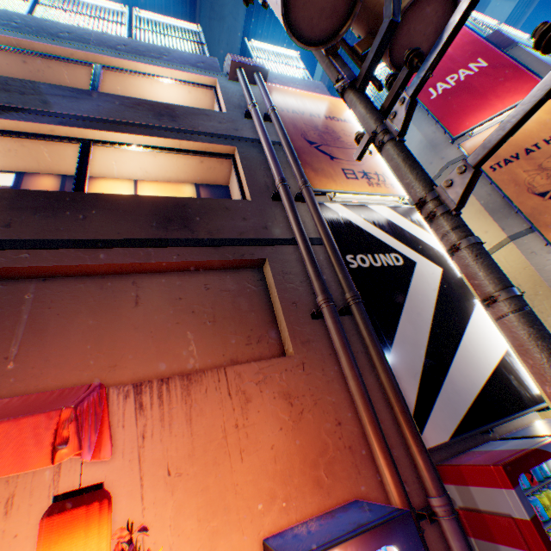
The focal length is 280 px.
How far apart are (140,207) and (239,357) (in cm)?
285

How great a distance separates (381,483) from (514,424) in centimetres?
257

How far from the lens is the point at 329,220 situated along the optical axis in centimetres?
526

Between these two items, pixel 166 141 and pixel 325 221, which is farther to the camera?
pixel 166 141

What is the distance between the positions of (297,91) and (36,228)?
752 cm

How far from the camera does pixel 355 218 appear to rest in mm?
5547

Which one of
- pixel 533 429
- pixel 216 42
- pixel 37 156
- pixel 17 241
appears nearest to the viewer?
pixel 17 241

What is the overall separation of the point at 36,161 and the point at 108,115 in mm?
1616

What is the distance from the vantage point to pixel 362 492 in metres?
3.12

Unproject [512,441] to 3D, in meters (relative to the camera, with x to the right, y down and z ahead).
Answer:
(3.06, 2.14, 3.55)

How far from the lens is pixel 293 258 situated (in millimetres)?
4734

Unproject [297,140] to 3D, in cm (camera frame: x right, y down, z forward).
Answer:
(52, -320, 655)

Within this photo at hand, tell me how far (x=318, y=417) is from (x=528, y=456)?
222 centimetres

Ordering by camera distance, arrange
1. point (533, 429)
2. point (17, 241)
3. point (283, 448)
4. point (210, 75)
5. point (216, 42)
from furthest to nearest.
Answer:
point (216, 42) → point (210, 75) → point (533, 429) → point (17, 241) → point (283, 448)

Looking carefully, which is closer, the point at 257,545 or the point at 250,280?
the point at 257,545

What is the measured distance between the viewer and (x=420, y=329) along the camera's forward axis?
443cm

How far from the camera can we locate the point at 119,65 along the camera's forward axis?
22.1 feet

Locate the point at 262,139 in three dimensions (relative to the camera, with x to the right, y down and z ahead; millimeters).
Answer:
(-288, -2947, 5949)

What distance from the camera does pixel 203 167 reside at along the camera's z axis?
625 cm

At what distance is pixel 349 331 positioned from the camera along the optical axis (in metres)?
4.26

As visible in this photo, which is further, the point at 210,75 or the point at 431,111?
the point at 431,111

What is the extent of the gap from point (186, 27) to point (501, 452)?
42.5 ft

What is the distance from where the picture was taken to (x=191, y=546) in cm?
250
